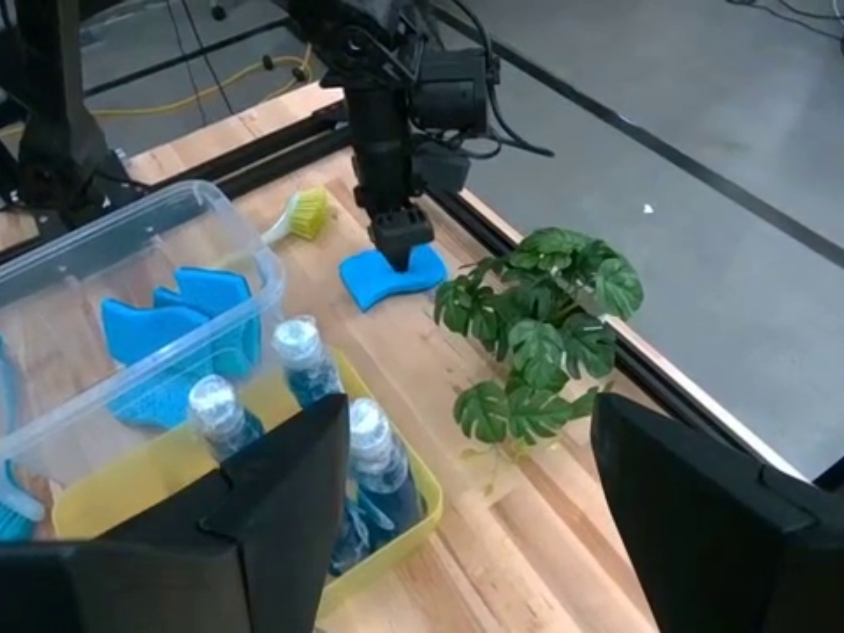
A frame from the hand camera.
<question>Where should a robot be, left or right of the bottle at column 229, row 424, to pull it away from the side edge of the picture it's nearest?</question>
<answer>right</answer>
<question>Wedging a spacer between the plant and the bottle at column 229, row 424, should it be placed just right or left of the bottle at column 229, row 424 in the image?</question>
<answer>right</answer>
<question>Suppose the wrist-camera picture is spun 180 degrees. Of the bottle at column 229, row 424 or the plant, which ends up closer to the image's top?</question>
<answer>the bottle</answer>
